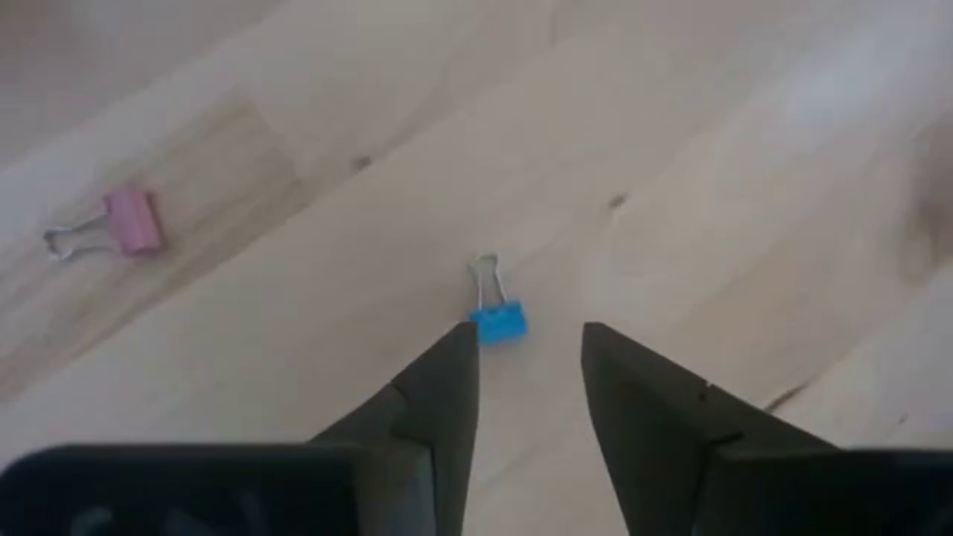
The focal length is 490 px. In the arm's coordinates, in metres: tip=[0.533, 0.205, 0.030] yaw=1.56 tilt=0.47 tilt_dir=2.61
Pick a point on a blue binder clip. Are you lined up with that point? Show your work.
Blue binder clip: pixel (501, 320)
Going straight down, the gripper lands at: (492, 339)
Error right in the image: about 0.002 m
Error up in the image: about 0.005 m
Image right, in the arm's axes = (cos(yaw), sin(yaw)) = (cos(1.56), sin(1.56)) = (0.011, 1.000)
Image up, in the arm's axes = (-sin(yaw), cos(yaw)) = (-1.000, 0.011)
Move = error right * image right + error up * image up = 0.002 * (0.011, 1.000) + 0.005 * (-1.000, 0.011) = (-0.005, 0.002) m
Target = tip + move = (0.533, 0.205) + (-0.005, 0.002) = (0.528, 0.207) m
Length of the move = sqrt((-0.005)^2 + 0.002^2) = 0.005 m
Lined up (within 0.02 m)? 0.005 < 0.02, so yes
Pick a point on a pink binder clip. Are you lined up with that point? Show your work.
Pink binder clip: pixel (127, 216)
Going straight down, the gripper lands at: (492, 339)
Error right in the image: about -0.089 m
Error up in the image: about 0.030 m
Image right, in the arm's axes = (cos(yaw), sin(yaw)) = (cos(1.56), sin(1.56)) = (0.011, 1.000)
Image up, in the arm's axes = (-sin(yaw), cos(yaw)) = (-1.000, 0.011)
Move = error right * image right + error up * image up = -0.089 * (0.011, 1.000) + 0.030 * (-1.000, 0.011) = (-0.031, -0.089) m
Target = tip + move = (0.533, 0.205) + (-0.031, -0.089) = (0.502, 0.116) m
Length of the move = sqrt((-0.031)^2 + (-0.089)^2) = 0.094 m
Lined up (within 0.02 m)? 0.094 >= 0.02, so no
